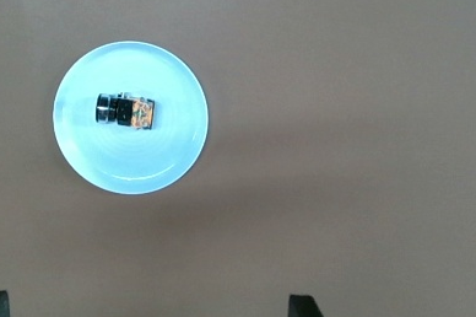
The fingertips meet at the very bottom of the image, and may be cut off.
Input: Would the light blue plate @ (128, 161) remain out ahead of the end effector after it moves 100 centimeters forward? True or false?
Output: False.
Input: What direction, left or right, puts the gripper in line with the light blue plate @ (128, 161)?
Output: Left.
